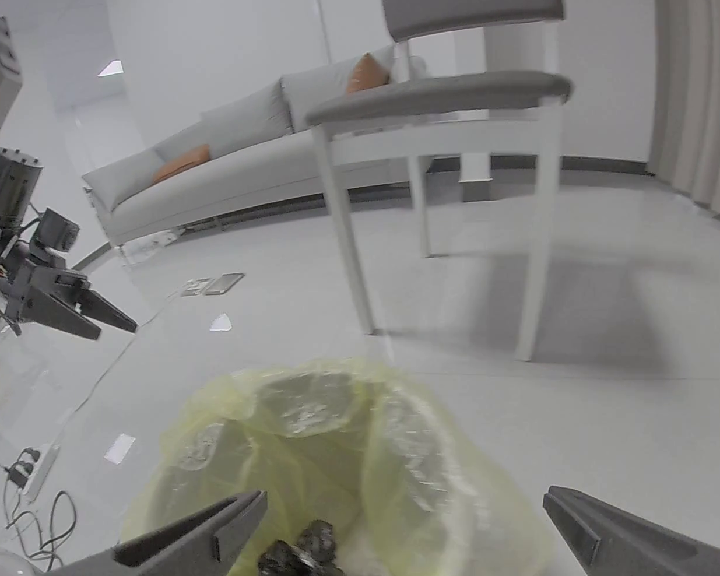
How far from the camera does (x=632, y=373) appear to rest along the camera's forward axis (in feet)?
1.27

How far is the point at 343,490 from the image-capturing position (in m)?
0.23

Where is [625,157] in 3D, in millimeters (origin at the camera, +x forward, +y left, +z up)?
(1448, -1638, 926)

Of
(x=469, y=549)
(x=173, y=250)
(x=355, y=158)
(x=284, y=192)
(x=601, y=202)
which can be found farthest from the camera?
(x=173, y=250)

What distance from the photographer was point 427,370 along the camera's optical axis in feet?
1.73

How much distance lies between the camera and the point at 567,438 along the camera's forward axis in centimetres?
33.6

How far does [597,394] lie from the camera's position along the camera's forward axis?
37.8 centimetres

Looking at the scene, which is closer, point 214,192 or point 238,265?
point 238,265

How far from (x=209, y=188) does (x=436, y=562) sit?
1.90m

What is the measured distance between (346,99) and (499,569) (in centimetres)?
51.4

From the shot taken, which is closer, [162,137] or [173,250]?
[173,250]

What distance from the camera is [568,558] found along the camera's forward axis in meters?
0.20

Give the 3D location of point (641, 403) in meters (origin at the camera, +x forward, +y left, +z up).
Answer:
(0.333, -0.452, -0.169)

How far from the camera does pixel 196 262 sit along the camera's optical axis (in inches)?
57.90

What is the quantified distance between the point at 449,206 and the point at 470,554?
1.35 meters

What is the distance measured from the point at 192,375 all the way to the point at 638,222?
1560 millimetres

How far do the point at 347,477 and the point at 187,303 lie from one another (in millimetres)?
1054

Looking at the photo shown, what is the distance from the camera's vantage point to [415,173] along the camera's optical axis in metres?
0.80

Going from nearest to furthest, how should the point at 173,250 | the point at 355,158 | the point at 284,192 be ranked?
the point at 355,158, the point at 284,192, the point at 173,250

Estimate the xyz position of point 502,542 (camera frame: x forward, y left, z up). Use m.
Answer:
(0.107, -0.070, -0.127)

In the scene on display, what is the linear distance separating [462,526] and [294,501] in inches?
6.57

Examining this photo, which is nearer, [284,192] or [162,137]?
[284,192]

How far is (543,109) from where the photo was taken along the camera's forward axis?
294 millimetres
